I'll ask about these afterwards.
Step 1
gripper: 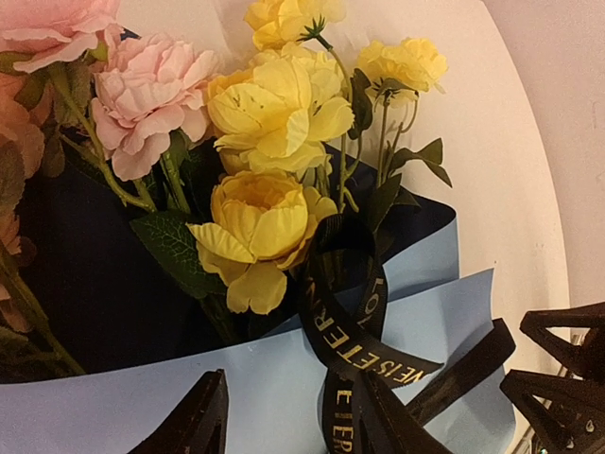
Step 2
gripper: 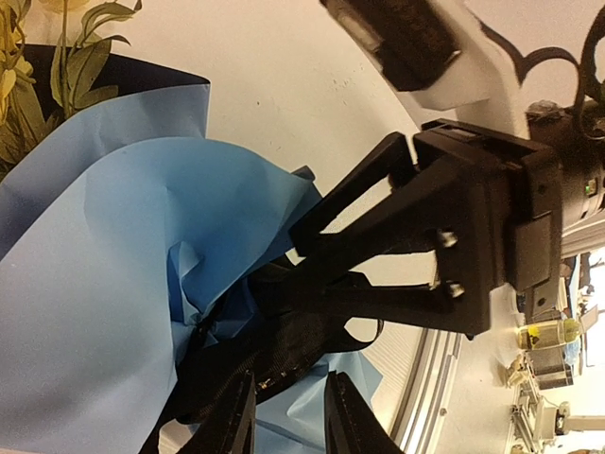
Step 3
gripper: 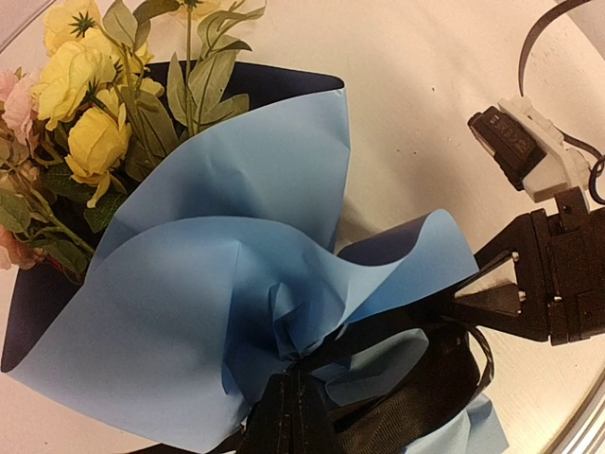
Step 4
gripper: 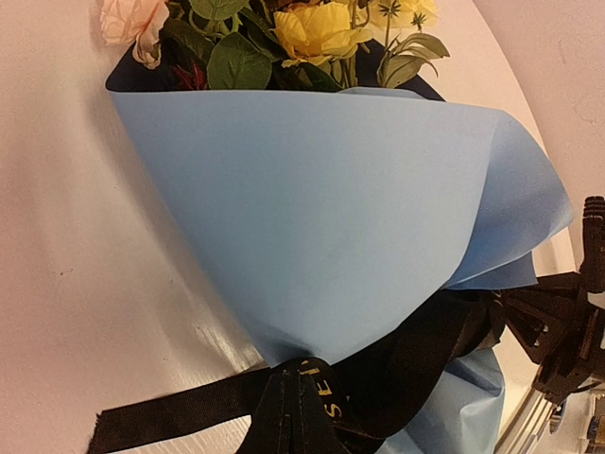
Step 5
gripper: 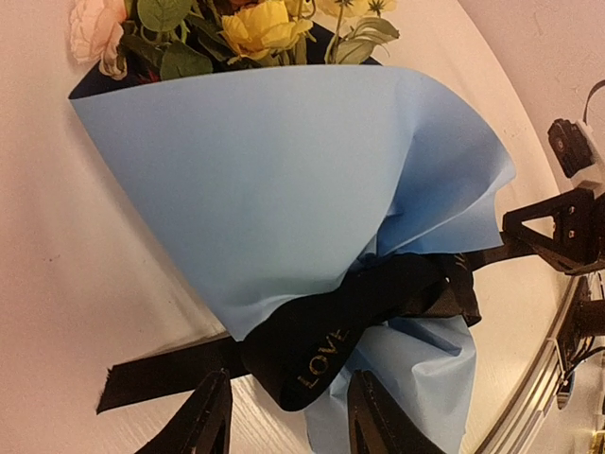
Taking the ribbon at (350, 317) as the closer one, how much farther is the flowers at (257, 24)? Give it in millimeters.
43 mm
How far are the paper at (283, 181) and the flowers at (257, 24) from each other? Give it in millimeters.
131 mm
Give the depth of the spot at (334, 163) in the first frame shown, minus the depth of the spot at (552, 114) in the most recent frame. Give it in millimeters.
-252 mm
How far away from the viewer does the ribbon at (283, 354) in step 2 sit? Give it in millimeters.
143 mm
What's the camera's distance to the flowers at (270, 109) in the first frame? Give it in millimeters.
113 mm
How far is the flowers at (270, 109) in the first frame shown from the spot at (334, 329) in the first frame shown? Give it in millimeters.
85 mm
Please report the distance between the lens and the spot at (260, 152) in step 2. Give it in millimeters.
284 mm
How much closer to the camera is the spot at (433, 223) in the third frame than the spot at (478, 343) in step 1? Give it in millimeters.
62 mm
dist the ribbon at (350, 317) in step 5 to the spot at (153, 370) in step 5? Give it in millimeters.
118 mm
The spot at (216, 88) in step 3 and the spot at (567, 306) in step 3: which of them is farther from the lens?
the spot at (216, 88) in step 3
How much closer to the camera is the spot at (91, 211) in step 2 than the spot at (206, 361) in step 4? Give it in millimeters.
48 mm
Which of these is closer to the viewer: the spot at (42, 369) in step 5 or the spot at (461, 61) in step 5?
the spot at (42, 369) in step 5
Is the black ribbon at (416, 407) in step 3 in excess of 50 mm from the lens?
yes
